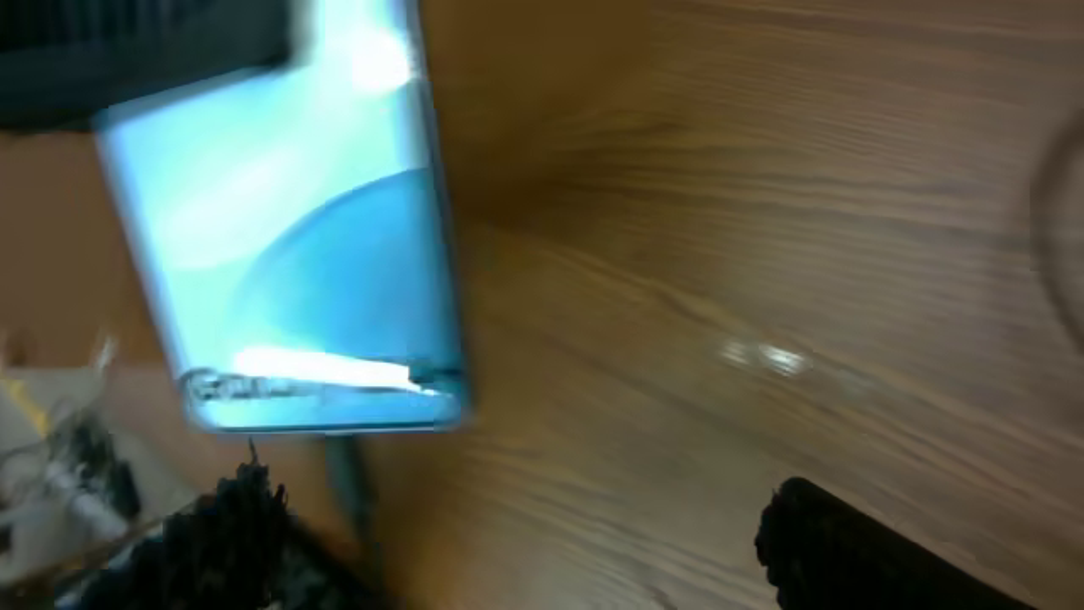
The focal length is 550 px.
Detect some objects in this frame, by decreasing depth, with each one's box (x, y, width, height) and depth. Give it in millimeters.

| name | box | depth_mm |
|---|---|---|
| black plastic object | [107, 461, 35, 59] | 2511 |
| black cable | [1030, 112, 54, 242] | 317 |

